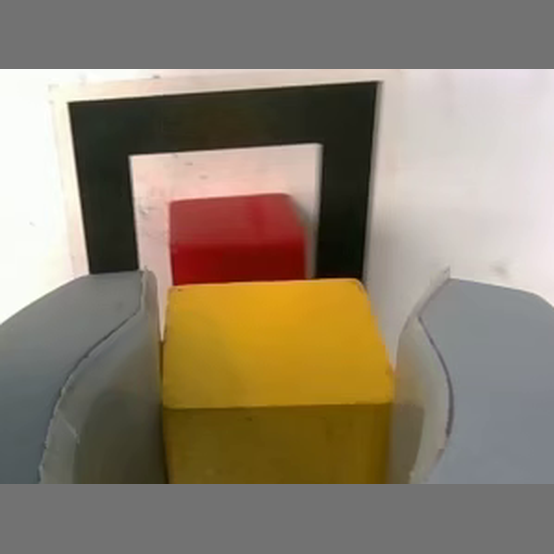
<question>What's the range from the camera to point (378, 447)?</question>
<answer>I'd estimate 118 mm.</answer>
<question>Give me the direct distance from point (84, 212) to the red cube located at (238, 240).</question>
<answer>Roughly 61 mm.</answer>
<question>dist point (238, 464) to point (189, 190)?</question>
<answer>141 mm</answer>
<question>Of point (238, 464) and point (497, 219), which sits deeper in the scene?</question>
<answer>Point (497, 219), I'd say.</answer>
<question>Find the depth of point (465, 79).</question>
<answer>About 242 mm from the camera.</answer>
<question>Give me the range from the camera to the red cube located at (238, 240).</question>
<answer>Maybe 215 mm.</answer>
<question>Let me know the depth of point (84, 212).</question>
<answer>It's 241 mm away.</answer>
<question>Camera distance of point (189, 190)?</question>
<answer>Estimated at 244 mm.</answer>
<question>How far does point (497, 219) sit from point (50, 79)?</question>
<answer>156 mm</answer>
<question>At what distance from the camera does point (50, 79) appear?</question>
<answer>222 mm, roughly.</answer>
